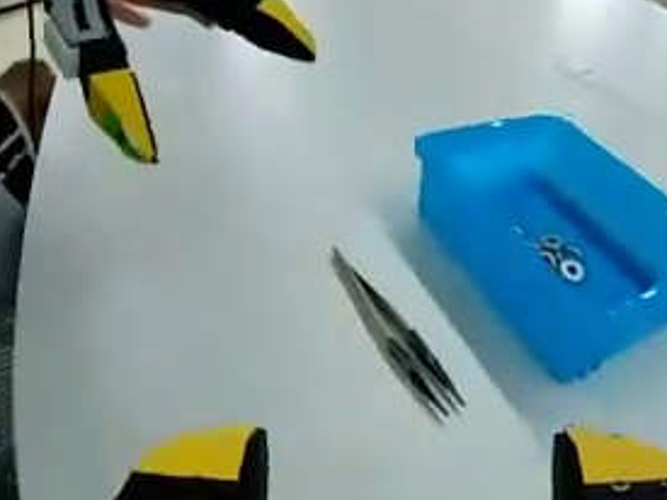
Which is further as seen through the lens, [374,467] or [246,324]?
[246,324]

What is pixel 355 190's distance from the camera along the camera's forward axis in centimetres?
35.3

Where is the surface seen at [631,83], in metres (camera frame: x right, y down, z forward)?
(0.357, -0.199, 0.519)

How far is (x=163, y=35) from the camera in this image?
2.011 feet

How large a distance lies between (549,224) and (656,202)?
0.076 meters

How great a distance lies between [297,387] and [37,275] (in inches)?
7.23

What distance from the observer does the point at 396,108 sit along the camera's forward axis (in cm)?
44.5

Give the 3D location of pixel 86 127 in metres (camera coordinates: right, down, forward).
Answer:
(-0.232, -0.106, 0.426)

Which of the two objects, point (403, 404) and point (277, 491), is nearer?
point (277, 491)

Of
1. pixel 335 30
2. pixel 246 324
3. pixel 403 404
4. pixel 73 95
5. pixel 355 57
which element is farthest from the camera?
pixel 335 30

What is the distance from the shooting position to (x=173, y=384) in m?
0.237

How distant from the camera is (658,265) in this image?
0.268m

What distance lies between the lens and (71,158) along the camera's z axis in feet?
1.267

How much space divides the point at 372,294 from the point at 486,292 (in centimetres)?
6.4

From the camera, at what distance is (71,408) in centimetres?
22.2

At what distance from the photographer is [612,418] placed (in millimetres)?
213

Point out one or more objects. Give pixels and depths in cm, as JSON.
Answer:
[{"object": "container", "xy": [563, 239], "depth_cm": 30.9}, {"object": "tweezers", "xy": [394, 331], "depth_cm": 26.2}]

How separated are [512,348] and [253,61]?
16.53 inches
